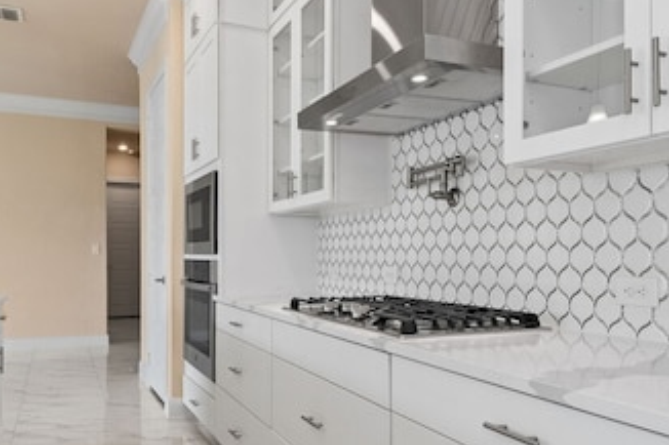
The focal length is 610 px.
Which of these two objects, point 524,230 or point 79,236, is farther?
point 79,236

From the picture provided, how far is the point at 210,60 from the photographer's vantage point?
11.1 ft

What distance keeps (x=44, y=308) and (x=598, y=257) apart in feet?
21.1

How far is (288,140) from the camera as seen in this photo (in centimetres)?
307

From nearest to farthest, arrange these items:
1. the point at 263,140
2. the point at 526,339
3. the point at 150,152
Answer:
the point at 526,339 → the point at 263,140 → the point at 150,152

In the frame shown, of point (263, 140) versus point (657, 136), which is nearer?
point (657, 136)

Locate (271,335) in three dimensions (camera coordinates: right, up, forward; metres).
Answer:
(-0.24, -0.43, 2.28)

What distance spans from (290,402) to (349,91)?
1.09 meters

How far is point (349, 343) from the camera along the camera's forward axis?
1.70 meters

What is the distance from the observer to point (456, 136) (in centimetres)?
228

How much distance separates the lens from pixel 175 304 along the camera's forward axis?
386 cm

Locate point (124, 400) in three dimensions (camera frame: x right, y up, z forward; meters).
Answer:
(-1.52, -1.28, 4.25)

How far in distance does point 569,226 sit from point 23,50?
4.99 meters

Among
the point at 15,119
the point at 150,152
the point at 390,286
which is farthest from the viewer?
the point at 15,119

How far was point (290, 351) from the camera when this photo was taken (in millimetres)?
2101

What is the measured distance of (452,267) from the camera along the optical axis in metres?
2.27

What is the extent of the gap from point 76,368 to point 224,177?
3322 mm

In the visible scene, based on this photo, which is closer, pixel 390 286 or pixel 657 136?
pixel 657 136

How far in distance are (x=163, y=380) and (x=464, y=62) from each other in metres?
3.19

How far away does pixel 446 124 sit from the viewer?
234 cm

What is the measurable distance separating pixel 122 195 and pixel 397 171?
759cm

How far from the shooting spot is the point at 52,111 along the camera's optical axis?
6.81m

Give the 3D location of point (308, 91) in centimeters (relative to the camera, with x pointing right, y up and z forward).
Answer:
(-13, 60, 285)
